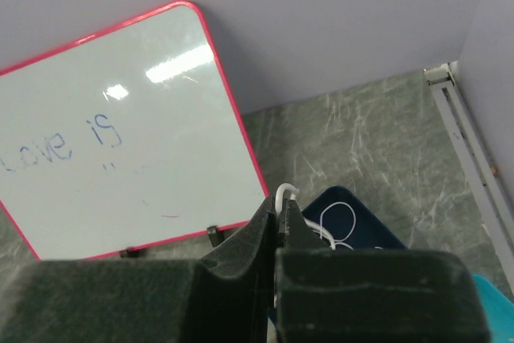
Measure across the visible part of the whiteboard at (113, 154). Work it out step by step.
Real size ≈ 29.8 cm
Endpoints: (72, 43), (147, 246)
Apparent size = √((147 − 72)² + (246 − 43)²) = 216 px
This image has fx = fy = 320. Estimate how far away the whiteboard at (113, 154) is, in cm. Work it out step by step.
Depth = focal length × real size / apparent size = 320 × 29.8 / 216 = 44.1 cm
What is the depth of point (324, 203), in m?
0.438
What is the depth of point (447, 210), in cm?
44.1
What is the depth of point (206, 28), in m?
0.372
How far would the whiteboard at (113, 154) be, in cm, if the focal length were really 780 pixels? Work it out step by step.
Depth = focal length × real size / apparent size = 780 × 29.8 / 216 = 107.6 cm
